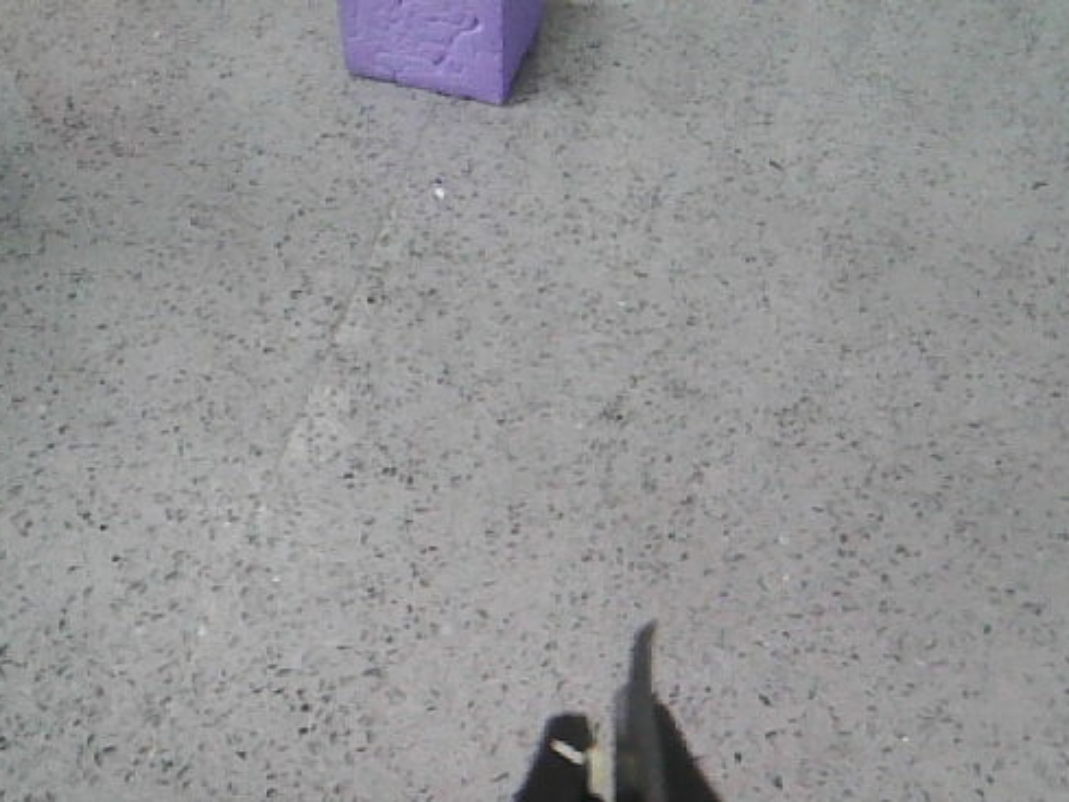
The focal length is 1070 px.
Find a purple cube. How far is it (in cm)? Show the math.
Position in the image: (440, 44)
Edge pixels: (346, 52), (525, 52)
Span in the image = 525 - 346 = 179 px
Physical span ≈ 6.4 cm
Distance from the camera = focal length × physical span / span in the image = 1070 × 6.4 / 179 = 38.3 cm
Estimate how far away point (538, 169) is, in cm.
37.1
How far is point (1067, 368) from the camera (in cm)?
33.1
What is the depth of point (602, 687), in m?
0.254
